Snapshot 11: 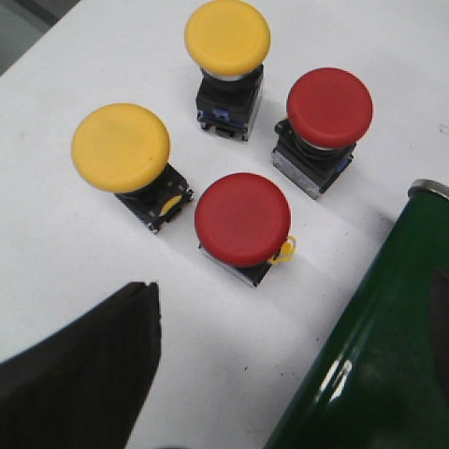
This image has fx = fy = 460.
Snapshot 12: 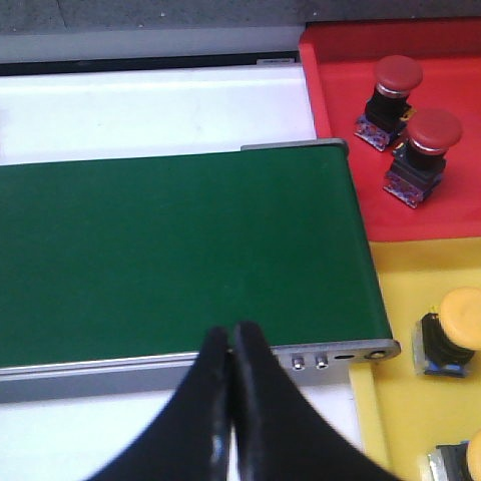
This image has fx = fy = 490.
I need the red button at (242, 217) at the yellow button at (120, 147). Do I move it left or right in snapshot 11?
Left.
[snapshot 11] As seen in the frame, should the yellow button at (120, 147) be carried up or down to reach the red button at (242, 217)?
Down.
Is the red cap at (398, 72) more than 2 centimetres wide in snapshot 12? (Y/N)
Y.
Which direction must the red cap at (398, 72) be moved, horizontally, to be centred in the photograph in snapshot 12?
Left.
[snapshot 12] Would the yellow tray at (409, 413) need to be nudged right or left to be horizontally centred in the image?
Left.
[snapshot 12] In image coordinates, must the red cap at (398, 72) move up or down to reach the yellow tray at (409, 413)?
Down.
